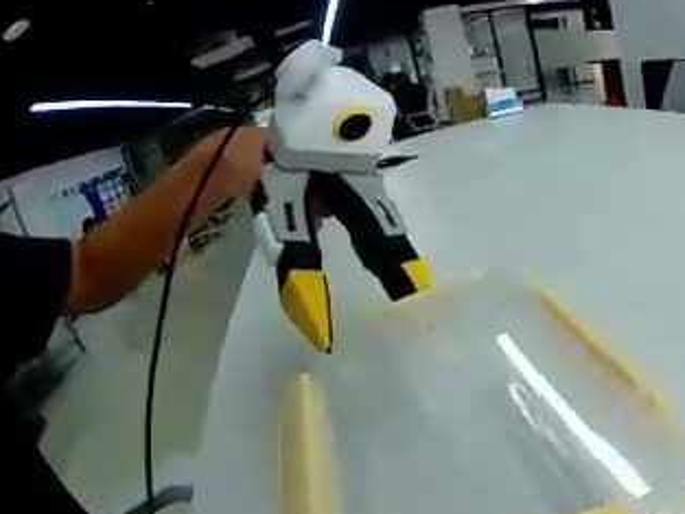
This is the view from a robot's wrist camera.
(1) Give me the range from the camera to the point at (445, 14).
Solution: 5.72 m
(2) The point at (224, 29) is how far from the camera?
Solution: 5.28 m
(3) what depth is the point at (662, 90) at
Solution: 2.29 m
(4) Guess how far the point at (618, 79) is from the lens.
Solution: 3.24 m
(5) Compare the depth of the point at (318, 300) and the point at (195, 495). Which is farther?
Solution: The point at (195, 495)
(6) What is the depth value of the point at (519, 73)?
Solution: 5.87 m
